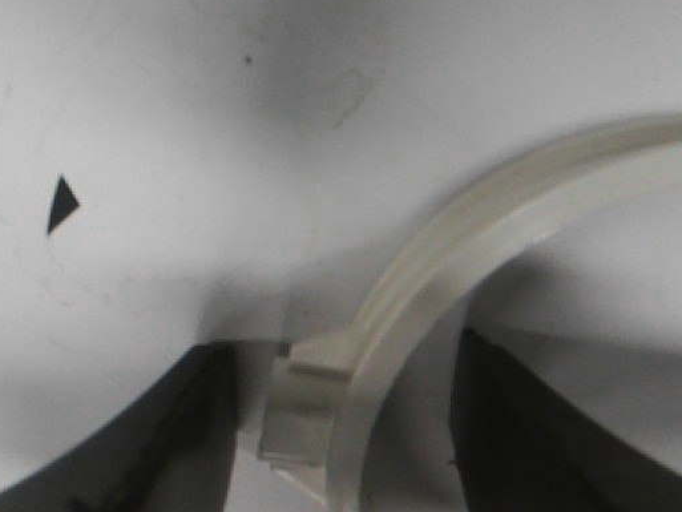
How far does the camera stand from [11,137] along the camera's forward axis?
11.2cm

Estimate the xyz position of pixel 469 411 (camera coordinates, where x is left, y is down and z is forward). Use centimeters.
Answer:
(-2.2, 2.7, 11.5)

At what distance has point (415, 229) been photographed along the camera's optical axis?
0.389 feet

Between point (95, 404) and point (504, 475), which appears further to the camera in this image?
point (95, 404)

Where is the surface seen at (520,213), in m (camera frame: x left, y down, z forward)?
(-0.029, -0.007, 0.104)

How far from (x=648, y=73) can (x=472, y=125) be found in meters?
0.03

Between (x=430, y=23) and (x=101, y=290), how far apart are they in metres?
0.07

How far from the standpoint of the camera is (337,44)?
0.355 feet

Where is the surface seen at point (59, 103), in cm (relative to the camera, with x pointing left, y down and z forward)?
(4.8, -2.6, 11.0)

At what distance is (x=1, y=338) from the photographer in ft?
0.41

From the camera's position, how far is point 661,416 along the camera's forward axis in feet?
0.43

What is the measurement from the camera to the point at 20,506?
0.07m

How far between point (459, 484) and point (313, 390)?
0.05 meters

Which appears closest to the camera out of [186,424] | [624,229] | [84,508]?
[84,508]

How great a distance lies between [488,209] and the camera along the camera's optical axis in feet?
0.35

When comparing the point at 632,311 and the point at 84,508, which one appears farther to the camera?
the point at 632,311

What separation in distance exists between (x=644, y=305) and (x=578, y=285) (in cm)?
1.3

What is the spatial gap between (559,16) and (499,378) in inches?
2.36

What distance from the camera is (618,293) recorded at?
12.4cm

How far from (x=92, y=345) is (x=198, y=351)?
0.02m

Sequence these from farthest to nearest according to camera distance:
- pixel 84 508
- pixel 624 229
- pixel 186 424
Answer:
pixel 624 229 → pixel 186 424 → pixel 84 508

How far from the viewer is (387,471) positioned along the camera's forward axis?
0.13 meters
